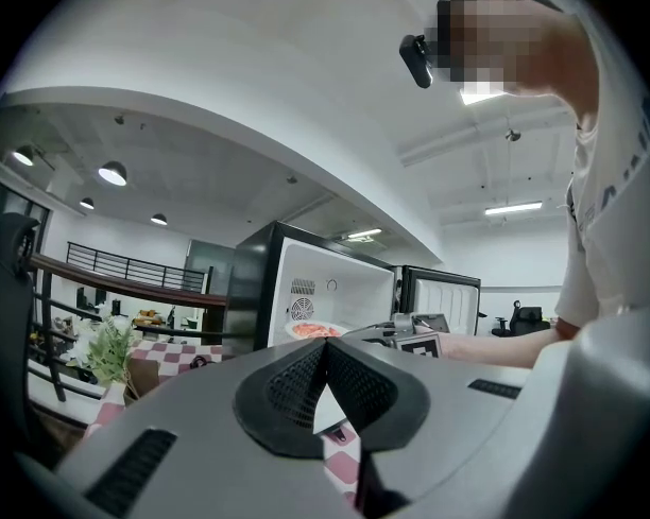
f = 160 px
### Say the depth of the spot at pixel [197, 171]. Answer in metres.
2.40

### So which is further, the spot at pixel [375, 279] or the spot at pixel [359, 142]?
spot at pixel [359, 142]

### The spot at pixel [359, 142] from the spot at pixel [197, 171], distance in metres?
2.99

### Taking depth into account, what's the distance between the spot at pixel [274, 155] and the spot at pixel [296, 204] in metres?
2.61

